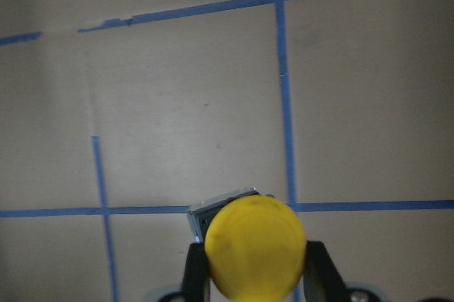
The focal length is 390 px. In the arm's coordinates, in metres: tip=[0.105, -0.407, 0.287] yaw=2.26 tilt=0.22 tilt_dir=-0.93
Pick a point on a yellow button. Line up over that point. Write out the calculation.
Yellow button: pixel (255, 236)
Spot straight below the gripper: (255, 266)
Gap right in the picture ≈ 0.003 m
Gap up in the picture ≈ 0.017 m
Picture right, in the arm's axes = (cos(yaw), sin(yaw)) = (cos(2.26), sin(2.26)) = (-0.636, 0.772)
Picture up, in the arm's axes = (-sin(yaw), cos(yaw)) = (-0.772, -0.636)
Move = gap right · picture right + gap up · picture up = 0.003 · (-0.636, 0.772) + 0.017 · (-0.772, -0.636) = (-0.015, -0.008) m
New position = tip + move = (0.105, -0.407) + (-0.015, -0.008) = (0.090, -0.415) m
Length of the move = √((-0.015)² + (-0.008)²) = 0.017 m
Lined up to begin with (within 0.02 m)? 0.017 < 0.02, so yes
